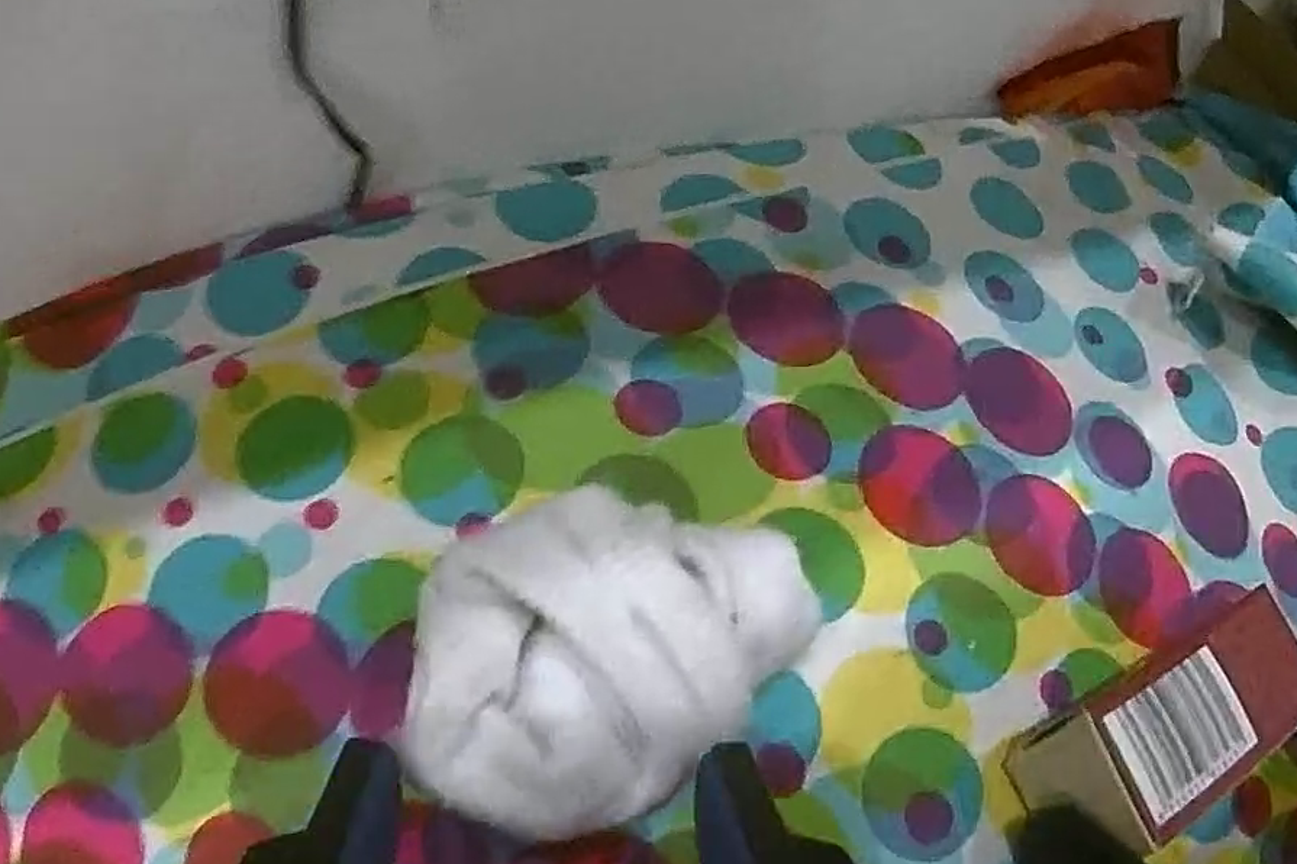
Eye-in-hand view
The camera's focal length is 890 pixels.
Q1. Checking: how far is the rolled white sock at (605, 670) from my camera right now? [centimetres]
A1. ~12.2 centimetres

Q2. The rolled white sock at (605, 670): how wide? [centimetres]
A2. ~5.1 centimetres

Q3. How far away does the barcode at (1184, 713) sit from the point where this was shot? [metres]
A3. ~0.120 metres

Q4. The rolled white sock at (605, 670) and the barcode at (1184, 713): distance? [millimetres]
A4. ~101 millimetres

